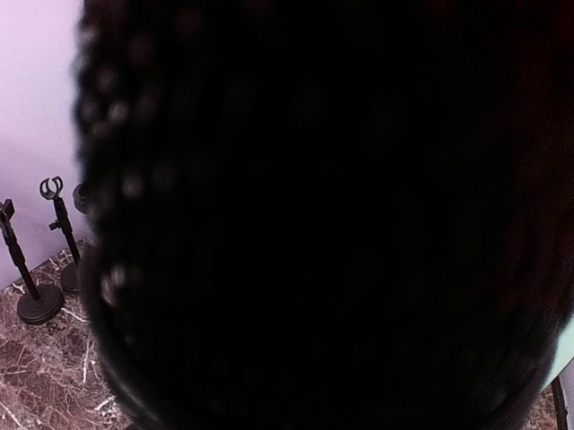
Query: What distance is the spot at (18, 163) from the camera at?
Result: Approximately 52.6 cm
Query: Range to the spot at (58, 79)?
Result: Approximately 56.7 cm
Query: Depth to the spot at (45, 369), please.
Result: Approximately 35.6 cm
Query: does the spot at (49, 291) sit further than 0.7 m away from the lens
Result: No
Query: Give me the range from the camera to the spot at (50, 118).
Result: Approximately 58.1 cm
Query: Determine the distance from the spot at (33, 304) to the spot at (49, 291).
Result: Approximately 4.6 cm
